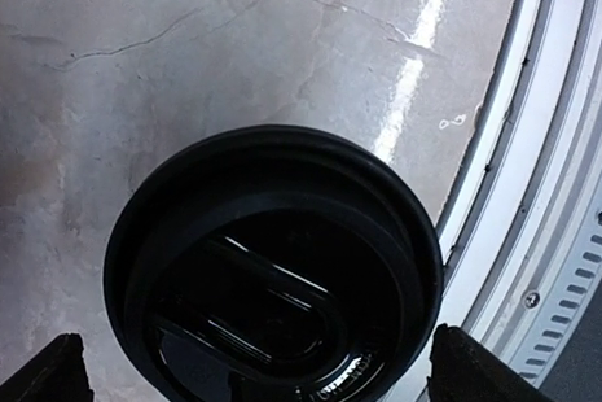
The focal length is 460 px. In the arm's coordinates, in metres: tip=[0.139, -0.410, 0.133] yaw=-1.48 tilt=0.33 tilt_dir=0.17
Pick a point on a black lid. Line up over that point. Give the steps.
Black lid: at (273, 275)
Going straight down, the gripper lands at: (258, 337)
Gap right in the image ≈ 0.004 m
Gap up in the image ≈ 0.018 m
Image right, in the arm's axes = (cos(yaw), sin(yaw)) = (cos(-1.48), sin(-1.48)) = (0.091, -0.996)
Image up, in the arm's axes = (-sin(yaw), cos(yaw)) = (0.996, 0.091)
Move = gap right × image right + gap up × image up = 0.004 × (0.091, -0.996) + 0.018 × (0.996, 0.091) = (0.018, -0.002) m
Target = tip + move = (0.139, -0.410) + (0.018, -0.002) = (0.157, -0.412) m
Length of the move = √(0.018² + (-0.002)²) = 0.018 m
Lined up before moving (within 0.02 m)? 0.018 < 0.02, so yes
